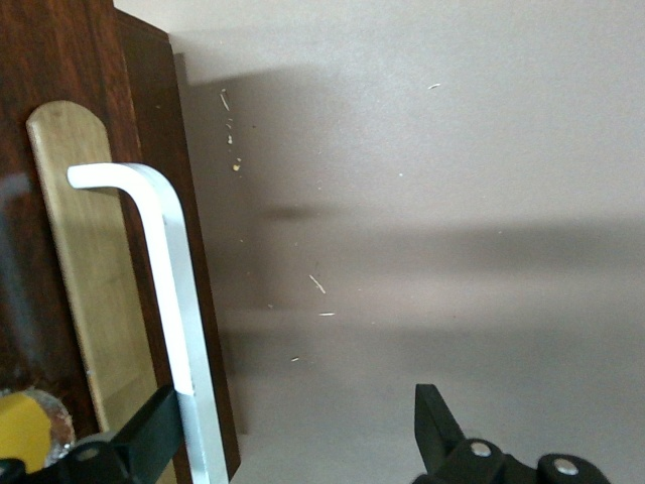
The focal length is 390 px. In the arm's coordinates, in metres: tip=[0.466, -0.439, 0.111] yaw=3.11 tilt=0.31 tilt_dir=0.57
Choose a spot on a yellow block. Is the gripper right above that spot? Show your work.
Yellow block: pixel (25, 441)
Where the gripper would land: (353, 292)
Gap right in the image ≈ -0.075 m
Gap up in the image ≈ 0.011 m (measured in the arm's xy plane; from this camera angle, the point appears below the landing spot)
Image right, in the arm's axes = (cos(yaw), sin(yaw)) = (cos(3.11), sin(3.11)) = (-1.000, 0.032)
Image up, in the arm's axes = (-sin(yaw), cos(yaw)) = (-0.032, -1.000)
Move = gap right × image right + gap up × image up = -0.075 × (-1.000, 0.032) + 0.011 × (-0.032, -1.000) = (0.075, -0.013) m
Goal = tip + move = (0.466, -0.439) + (0.075, -0.013) = (0.541, -0.452) m
Length of the move = √(0.075² + (-0.013)²) = 0.076 m
Lined up (within 0.02 m)? 0.076 ≥ 0.02, so no
